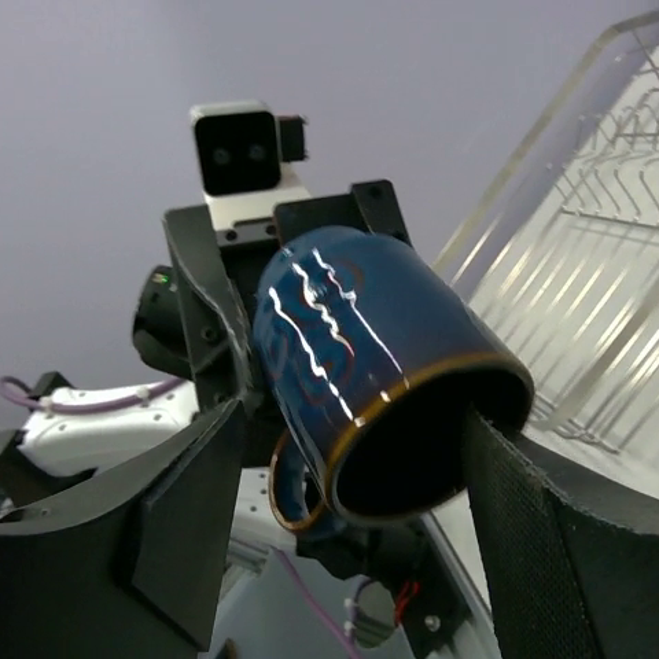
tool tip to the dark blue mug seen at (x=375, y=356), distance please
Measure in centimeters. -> 3.2
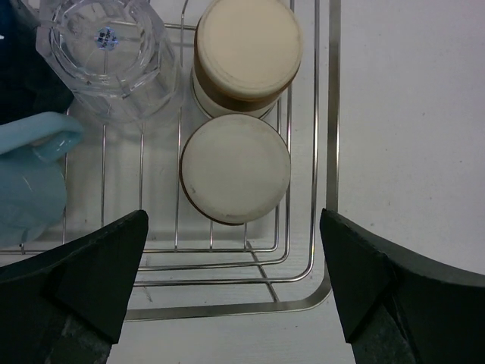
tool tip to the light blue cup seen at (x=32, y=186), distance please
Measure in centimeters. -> 15.0
